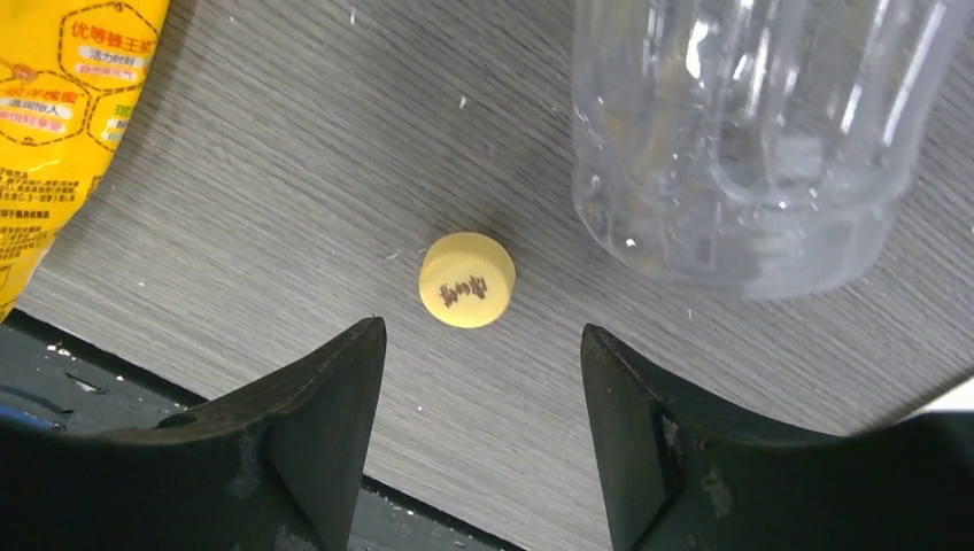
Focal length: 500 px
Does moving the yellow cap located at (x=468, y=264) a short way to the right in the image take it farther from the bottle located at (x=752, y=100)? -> no
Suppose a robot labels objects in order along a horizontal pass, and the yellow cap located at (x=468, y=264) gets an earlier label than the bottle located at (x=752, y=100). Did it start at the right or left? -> left
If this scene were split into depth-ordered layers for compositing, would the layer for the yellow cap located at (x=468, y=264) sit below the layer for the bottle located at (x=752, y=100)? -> yes
